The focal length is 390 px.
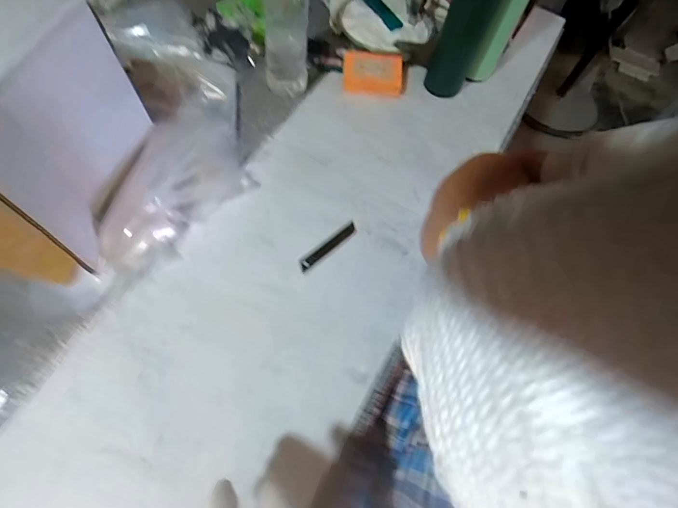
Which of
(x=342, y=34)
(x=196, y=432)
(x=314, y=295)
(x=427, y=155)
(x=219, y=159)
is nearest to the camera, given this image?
(x=196, y=432)

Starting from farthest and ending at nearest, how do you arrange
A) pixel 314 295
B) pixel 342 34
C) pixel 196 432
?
pixel 342 34
pixel 314 295
pixel 196 432

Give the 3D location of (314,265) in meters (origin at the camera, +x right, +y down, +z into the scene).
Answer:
(-0.032, 0.015, 0.505)

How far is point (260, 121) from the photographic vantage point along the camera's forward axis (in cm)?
62.2

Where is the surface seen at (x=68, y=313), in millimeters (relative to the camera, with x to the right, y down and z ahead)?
(-312, 68, 451)

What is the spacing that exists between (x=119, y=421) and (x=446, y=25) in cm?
78.9

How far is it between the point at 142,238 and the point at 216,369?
0.599 feet

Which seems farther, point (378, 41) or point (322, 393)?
point (378, 41)

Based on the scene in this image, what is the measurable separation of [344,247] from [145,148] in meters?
0.301

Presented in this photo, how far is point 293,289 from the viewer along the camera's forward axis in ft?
1.582

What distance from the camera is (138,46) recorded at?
2.057 feet

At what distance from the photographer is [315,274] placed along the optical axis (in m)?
0.498

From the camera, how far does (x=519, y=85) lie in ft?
2.403

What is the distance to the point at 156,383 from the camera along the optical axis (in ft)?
1.387

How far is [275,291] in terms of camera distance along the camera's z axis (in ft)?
1.569

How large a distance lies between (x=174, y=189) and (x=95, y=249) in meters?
0.118

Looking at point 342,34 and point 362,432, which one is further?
point 342,34

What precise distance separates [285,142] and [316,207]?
125 mm

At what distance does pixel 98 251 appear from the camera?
0.453 m

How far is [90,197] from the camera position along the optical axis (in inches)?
18.22

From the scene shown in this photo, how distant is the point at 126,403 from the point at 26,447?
97mm

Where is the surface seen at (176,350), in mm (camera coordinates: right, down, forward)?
(-183, 109, 439)

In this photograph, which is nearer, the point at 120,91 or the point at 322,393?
the point at 322,393
